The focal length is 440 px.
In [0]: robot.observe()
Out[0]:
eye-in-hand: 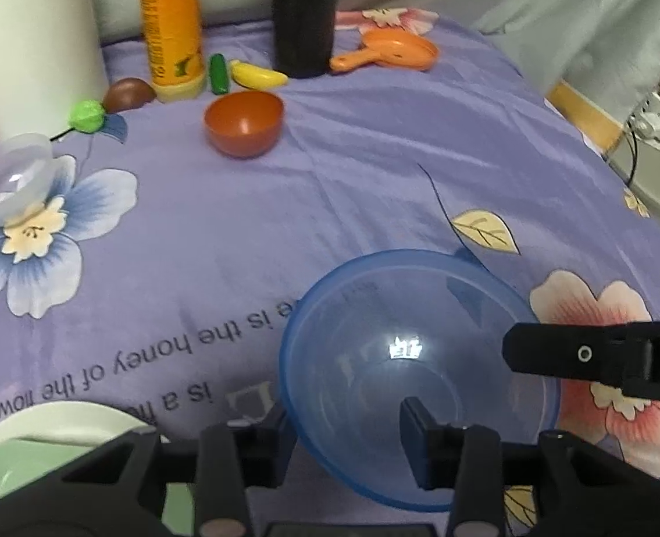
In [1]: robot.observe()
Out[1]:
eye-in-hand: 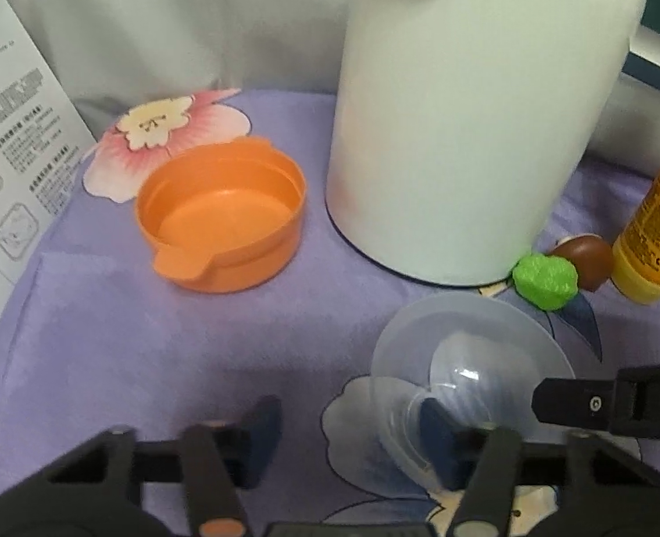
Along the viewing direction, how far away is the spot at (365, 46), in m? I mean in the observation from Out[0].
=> Around 0.442 m.
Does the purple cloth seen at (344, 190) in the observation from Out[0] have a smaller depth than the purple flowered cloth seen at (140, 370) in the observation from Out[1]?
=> No.
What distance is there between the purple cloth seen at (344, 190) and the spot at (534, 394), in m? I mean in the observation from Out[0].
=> Around 0.223 m.
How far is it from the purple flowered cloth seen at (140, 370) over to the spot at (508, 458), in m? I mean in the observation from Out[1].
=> Around 0.169 m.
